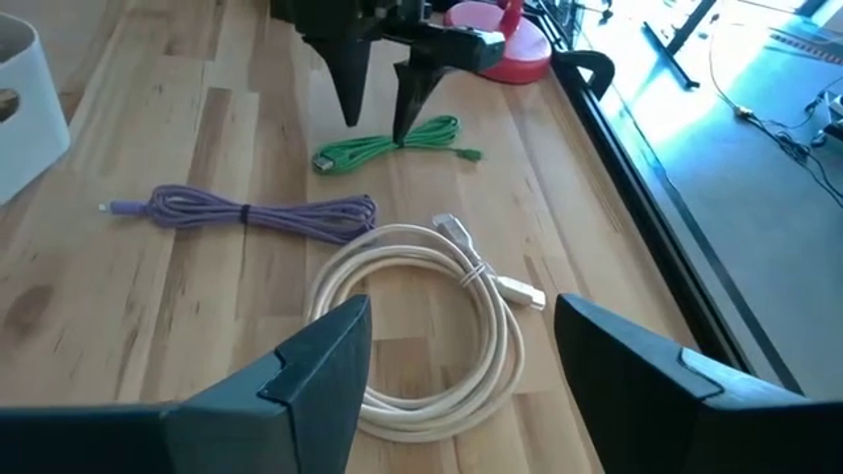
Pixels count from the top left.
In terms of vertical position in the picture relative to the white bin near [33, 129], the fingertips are further down.
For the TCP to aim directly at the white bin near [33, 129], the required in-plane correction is 26.6 cm left and 2.6 cm up.
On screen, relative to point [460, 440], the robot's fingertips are higher.
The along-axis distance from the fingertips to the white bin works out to 18.3 cm.
